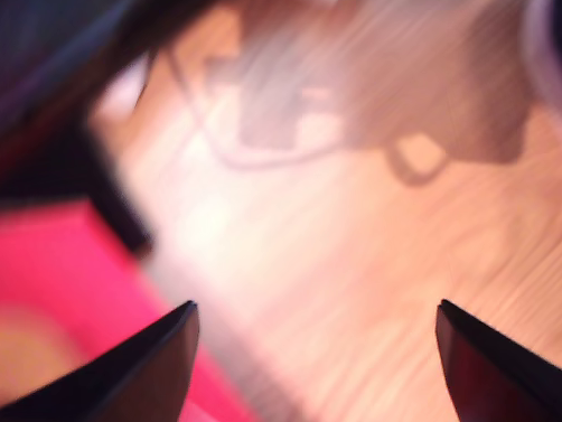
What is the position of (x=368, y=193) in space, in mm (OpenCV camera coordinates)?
(49, -10, 280)

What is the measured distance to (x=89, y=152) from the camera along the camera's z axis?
314 millimetres

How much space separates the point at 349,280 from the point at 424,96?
109mm

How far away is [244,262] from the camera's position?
0.976 feet

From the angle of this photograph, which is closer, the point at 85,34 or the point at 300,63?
the point at 85,34

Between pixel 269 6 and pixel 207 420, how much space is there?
227 millimetres

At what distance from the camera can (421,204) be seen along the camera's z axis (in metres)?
0.274

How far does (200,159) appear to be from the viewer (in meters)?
0.302

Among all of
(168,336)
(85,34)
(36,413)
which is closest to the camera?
(36,413)

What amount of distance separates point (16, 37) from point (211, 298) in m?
0.184

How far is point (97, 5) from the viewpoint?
0.156 m

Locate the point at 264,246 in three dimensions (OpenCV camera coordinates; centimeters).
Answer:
(-0.9, 2.1, 29.5)

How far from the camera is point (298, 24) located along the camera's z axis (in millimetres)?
287

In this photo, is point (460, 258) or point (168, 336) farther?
point (460, 258)

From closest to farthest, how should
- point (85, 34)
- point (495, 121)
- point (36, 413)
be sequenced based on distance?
1. point (36, 413)
2. point (85, 34)
3. point (495, 121)

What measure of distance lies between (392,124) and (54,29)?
176 millimetres

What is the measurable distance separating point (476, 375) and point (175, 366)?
0.212 ft

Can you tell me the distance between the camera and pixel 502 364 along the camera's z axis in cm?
9.5

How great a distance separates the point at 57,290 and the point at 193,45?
0.158m

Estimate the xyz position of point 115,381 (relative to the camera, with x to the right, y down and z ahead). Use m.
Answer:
(-0.029, 0.030, 0.091)

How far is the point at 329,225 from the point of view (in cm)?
28.6

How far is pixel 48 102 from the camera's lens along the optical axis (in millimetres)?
179
